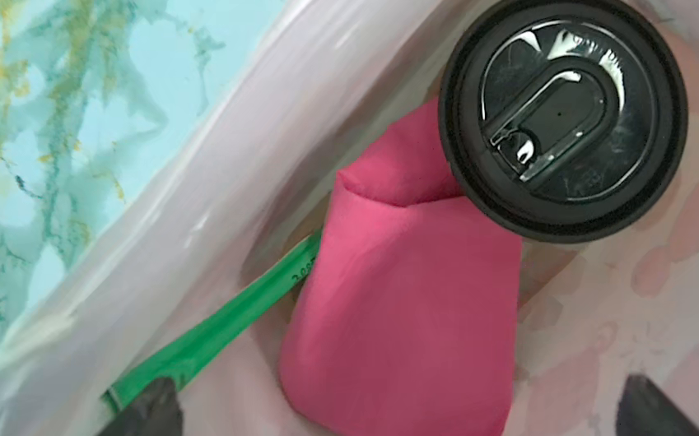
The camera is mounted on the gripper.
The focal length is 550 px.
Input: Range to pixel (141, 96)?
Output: about 35 cm
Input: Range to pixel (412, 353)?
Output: about 24 cm
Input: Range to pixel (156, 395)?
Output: about 10 cm
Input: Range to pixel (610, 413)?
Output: about 19 cm
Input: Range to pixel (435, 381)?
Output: about 24 cm
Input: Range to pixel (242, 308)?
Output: about 20 cm
